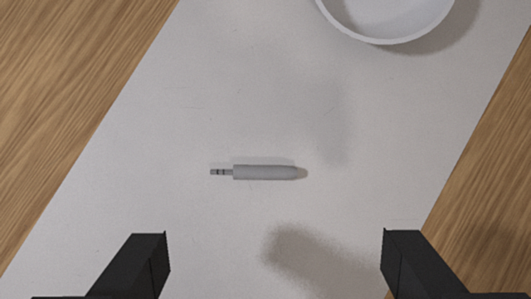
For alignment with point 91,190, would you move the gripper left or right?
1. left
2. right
1

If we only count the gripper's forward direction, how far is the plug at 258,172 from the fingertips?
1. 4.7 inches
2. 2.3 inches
2

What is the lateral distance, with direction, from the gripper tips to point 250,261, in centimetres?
Left 1.3 centimetres.

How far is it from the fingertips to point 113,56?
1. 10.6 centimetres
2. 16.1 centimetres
2

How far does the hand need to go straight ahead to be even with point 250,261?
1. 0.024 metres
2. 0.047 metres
2

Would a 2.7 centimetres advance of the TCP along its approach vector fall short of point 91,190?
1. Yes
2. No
1

